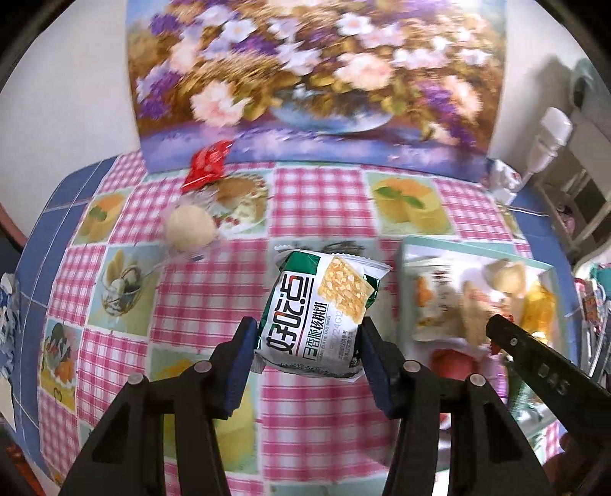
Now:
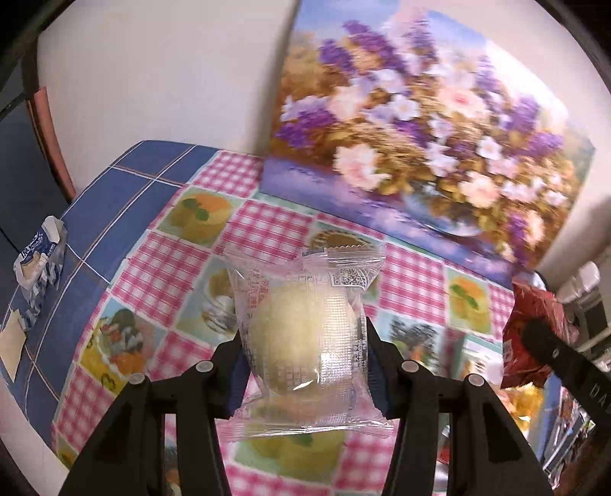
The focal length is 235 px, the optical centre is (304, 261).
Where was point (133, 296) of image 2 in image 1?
[61, 310]
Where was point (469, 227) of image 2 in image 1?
[372, 116]
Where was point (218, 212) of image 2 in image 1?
[114, 208]
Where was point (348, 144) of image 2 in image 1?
[198, 90]
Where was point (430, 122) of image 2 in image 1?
[270, 29]
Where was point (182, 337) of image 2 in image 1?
[92, 331]
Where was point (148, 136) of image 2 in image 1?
[67, 172]
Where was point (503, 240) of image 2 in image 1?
[427, 120]
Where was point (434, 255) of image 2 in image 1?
[345, 164]
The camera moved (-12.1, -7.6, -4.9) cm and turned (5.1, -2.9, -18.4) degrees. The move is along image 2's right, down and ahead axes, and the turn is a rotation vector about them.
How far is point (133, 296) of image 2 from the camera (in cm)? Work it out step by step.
In image 1: (61, 310)
Lens distortion: too large to triangulate
Depth ~ 26.4 cm
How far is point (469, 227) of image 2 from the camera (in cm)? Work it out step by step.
In image 1: (372, 116)
Lens distortion: too large to triangulate
Depth ~ 33.1 cm
